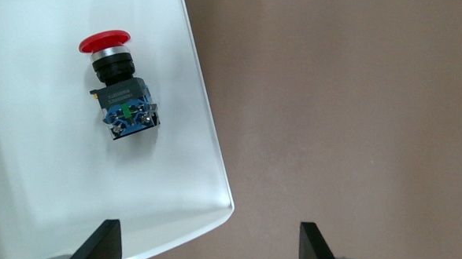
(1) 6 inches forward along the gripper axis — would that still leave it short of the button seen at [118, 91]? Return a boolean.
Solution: false
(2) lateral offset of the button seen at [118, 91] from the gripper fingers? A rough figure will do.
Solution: left 8 centimetres
